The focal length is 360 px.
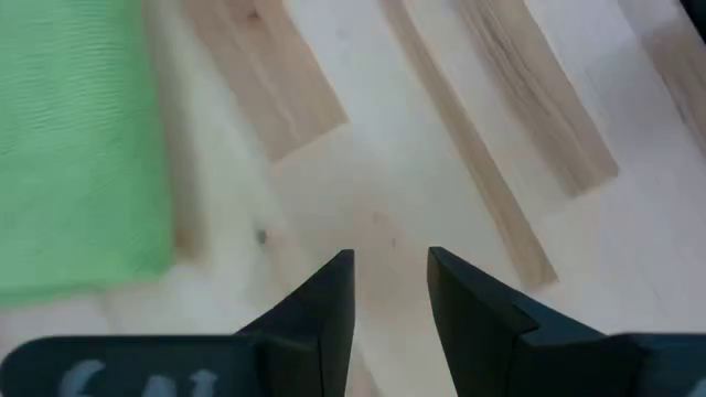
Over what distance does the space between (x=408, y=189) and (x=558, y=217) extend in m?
0.069

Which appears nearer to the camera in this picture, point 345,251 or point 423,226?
point 345,251

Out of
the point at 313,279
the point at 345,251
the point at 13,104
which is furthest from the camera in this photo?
the point at 13,104

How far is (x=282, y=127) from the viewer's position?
0.161m

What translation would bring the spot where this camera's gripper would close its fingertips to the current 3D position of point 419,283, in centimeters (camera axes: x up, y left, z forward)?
(-1.7, -1.8, 4.9)

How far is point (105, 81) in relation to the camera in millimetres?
155

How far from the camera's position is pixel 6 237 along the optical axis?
156 mm

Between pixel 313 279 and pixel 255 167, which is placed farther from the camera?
pixel 255 167

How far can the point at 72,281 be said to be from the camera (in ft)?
0.509

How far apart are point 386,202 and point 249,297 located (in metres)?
0.074

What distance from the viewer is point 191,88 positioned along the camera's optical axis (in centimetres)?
16.1

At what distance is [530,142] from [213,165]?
14.3 centimetres

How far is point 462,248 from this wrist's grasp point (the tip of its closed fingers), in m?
0.062

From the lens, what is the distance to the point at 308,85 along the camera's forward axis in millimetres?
161

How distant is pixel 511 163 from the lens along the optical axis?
0.525ft

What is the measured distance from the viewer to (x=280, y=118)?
0.161 m

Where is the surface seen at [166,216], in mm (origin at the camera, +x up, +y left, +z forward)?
(-6, 84, 157)

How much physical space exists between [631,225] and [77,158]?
0.249 m

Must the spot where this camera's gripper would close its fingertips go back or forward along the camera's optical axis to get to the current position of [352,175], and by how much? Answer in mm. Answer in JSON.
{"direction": "forward", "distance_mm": 50}

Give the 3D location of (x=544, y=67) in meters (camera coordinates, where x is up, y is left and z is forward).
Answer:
(0.061, -0.086, 0.161)

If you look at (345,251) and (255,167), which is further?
(255,167)

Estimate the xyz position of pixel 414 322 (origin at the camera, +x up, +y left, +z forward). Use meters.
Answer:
(-0.053, -0.026, 0.158)

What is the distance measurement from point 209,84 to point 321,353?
0.142 metres

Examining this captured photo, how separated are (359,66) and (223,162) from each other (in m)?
0.075

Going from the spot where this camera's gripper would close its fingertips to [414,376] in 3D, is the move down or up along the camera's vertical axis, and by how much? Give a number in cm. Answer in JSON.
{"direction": "down", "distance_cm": 5.8}

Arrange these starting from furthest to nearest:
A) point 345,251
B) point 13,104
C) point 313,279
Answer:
1. point 13,104
2. point 345,251
3. point 313,279

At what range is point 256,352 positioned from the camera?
0.035 metres
